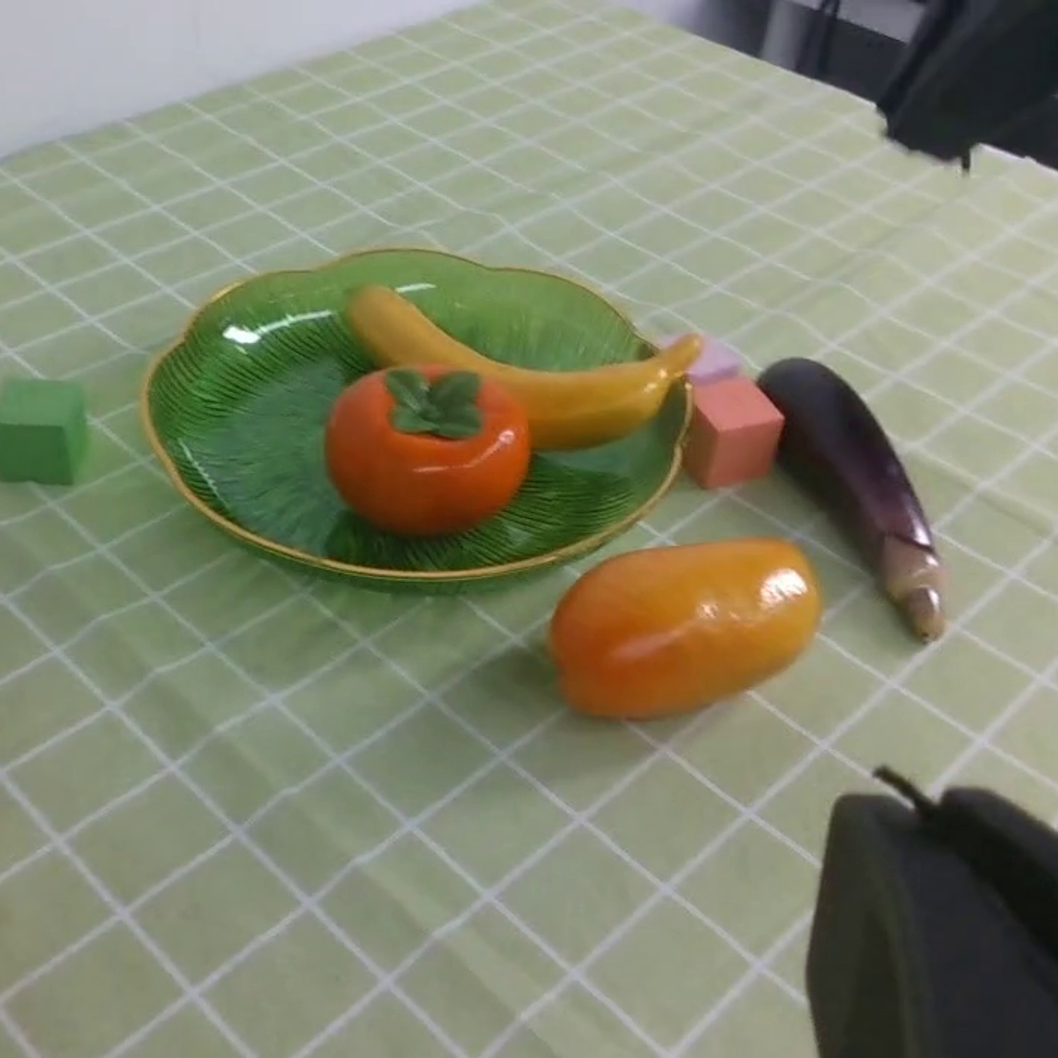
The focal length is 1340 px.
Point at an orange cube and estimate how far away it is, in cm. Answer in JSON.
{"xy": [732, 439], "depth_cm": 57.5}
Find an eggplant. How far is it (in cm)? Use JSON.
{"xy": [837, 457], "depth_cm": 56.9}
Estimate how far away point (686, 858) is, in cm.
44.9
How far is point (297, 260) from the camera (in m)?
0.72
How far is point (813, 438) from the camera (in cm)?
58.0
